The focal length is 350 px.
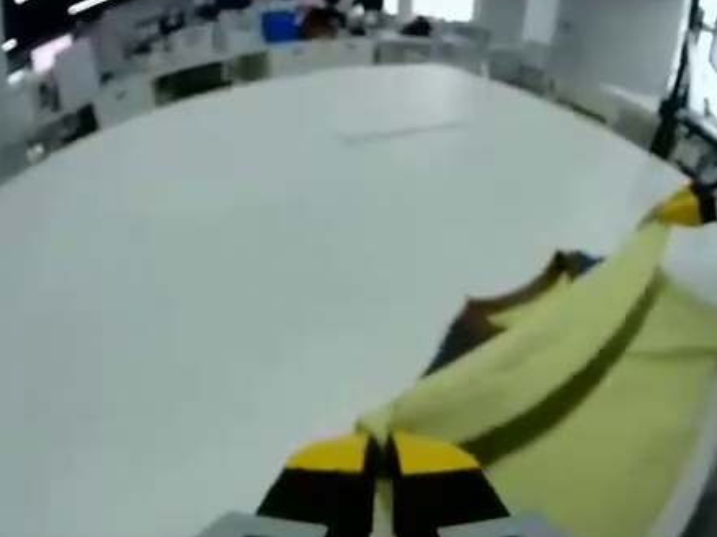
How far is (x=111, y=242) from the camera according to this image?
322mm

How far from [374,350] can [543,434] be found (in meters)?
0.12

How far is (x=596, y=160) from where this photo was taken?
513 millimetres

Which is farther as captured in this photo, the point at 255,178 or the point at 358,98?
the point at 358,98

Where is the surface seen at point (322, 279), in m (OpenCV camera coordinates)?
(-0.029, 0.009, 0.276)

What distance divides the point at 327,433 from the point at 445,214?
0.812 feet

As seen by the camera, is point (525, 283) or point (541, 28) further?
point (541, 28)

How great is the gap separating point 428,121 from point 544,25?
4.22m

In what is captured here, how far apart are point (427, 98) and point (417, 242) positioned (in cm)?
54.5

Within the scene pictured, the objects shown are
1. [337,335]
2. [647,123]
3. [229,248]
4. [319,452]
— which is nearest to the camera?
[319,452]

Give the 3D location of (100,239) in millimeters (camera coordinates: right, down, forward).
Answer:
(-307, -39, 328)

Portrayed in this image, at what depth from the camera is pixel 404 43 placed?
2338 millimetres

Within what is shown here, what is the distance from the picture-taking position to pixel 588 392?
0.18 m

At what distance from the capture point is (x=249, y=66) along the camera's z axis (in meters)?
2.24

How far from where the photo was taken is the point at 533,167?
1.492 feet

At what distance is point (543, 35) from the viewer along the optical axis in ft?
10.12

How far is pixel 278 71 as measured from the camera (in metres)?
1.99
